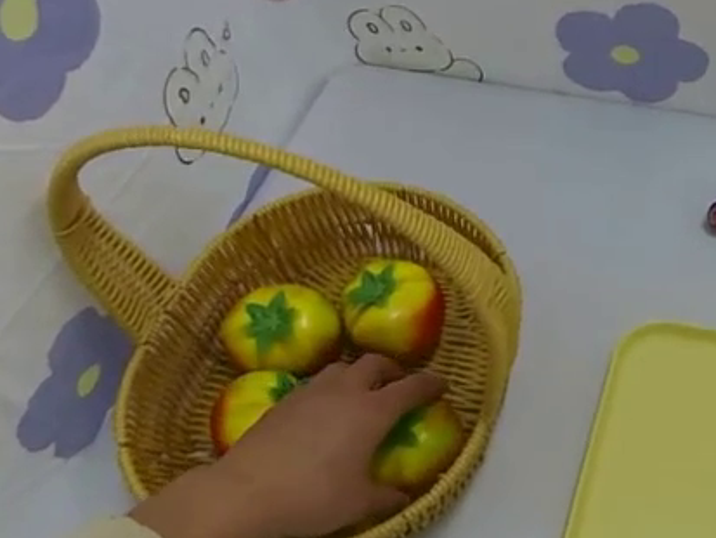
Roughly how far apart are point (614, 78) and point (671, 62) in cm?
5.1

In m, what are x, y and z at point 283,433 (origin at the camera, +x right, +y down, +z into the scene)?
(-0.034, 0.089, 0.466)

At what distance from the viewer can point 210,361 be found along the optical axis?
0.656 metres

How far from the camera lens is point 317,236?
68.0 centimetres

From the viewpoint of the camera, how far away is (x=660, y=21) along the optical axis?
641 mm

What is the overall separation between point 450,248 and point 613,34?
359mm

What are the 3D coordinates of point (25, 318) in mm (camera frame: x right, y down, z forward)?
(-178, 29, 542)

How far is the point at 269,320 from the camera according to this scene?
0.594m

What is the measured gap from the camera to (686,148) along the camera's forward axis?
67.3cm

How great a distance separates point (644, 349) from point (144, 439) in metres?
0.316

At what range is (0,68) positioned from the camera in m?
0.451

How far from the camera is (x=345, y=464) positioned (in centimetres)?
46.5

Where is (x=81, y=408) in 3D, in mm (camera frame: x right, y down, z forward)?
(-171, 97, 627)

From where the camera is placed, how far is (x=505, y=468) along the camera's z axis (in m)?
0.565

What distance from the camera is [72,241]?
1.705 ft
